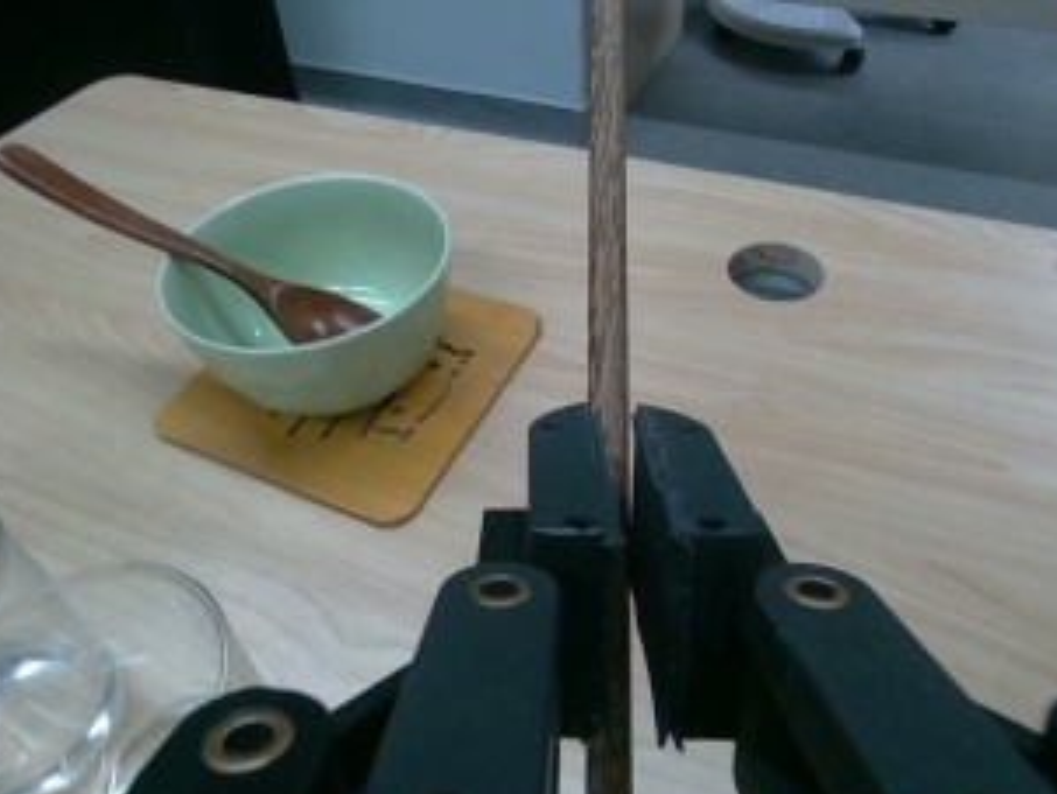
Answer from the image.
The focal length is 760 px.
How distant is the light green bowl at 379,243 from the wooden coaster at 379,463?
11.0 centimeters
